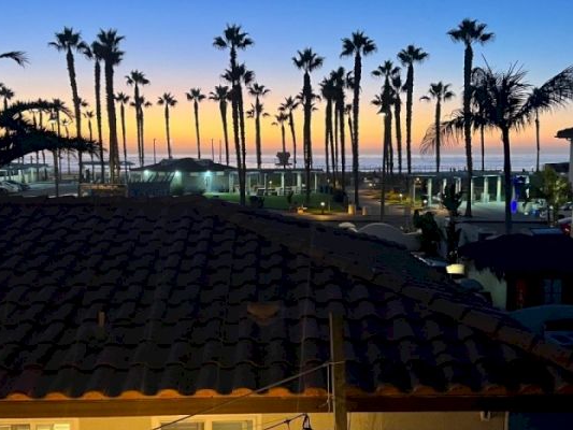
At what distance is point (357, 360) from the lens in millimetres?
5138

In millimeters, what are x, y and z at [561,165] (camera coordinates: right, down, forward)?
(21796, -3960, 50632)

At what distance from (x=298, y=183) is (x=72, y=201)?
206 feet

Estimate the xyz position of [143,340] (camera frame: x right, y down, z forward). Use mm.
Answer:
(-1237, 1084, 5479)

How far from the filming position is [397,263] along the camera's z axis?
9.15 metres

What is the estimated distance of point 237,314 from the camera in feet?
19.9

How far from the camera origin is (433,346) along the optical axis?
5327mm

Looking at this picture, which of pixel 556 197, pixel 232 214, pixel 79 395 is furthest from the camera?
pixel 556 197

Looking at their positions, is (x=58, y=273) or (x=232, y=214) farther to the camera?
(x=232, y=214)

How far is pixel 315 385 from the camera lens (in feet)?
15.7

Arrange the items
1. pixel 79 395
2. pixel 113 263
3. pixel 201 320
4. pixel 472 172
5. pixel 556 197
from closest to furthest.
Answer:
pixel 79 395, pixel 201 320, pixel 113 263, pixel 556 197, pixel 472 172

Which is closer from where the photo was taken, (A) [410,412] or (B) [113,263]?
(A) [410,412]

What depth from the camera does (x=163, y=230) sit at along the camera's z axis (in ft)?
27.5

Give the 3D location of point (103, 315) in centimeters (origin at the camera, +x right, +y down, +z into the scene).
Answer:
(-168, 92, 580)

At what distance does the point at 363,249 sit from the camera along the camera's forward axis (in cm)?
960

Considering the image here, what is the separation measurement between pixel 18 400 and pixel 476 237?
26.3 m

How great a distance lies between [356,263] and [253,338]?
73.3 inches

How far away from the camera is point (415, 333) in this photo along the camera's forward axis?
554 cm

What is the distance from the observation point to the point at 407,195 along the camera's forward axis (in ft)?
206

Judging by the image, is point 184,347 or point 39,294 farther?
point 39,294

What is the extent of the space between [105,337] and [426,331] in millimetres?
2820

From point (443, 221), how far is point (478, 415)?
94.5 feet

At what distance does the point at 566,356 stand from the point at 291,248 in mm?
3457
